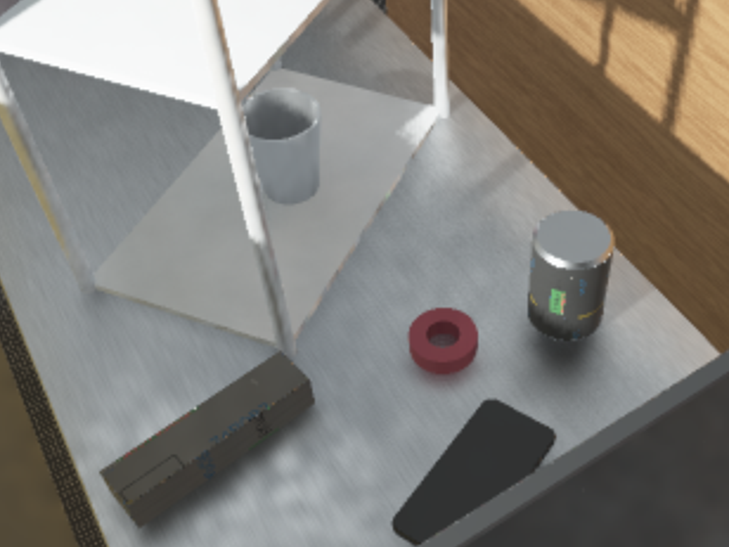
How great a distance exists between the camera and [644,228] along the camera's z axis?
1548mm

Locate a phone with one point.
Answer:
(474, 470)

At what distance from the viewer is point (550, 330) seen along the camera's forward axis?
0.895 meters

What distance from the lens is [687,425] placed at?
0.314 metres

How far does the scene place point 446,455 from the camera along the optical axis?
82.3 cm

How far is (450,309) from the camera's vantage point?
0.919 m

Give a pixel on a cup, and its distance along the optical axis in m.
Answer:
[292,157], 0.991 m

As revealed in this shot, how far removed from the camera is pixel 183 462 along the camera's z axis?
0.808m

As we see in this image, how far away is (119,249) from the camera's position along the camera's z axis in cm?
102.4

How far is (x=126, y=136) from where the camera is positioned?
1161 mm

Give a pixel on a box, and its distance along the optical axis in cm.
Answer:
(207, 439), 82.2 cm
